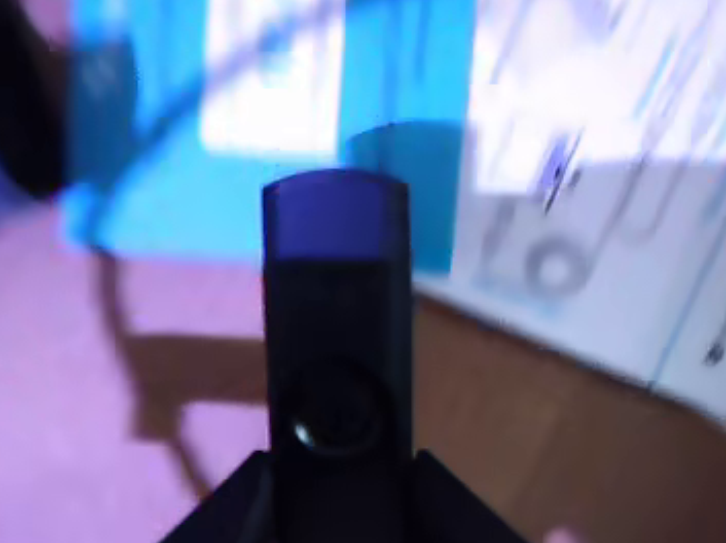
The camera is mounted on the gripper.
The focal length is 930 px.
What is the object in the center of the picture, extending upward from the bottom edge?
It is a dark, elongated object with a rounded top and a glossy round feature, resembling a USB drive.
In this picture, how far from the camera is the black USB drive located at [338, 408]? Reply in plain English.
4.6 inches from the camera.
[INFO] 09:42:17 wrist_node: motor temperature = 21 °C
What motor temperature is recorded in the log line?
21 °C
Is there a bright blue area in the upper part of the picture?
Yes, a bright blue area is visible in the upper part of the picture.
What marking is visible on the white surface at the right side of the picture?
The white surface bears a blurry gray ring-shaped marking along with several dark streaks.
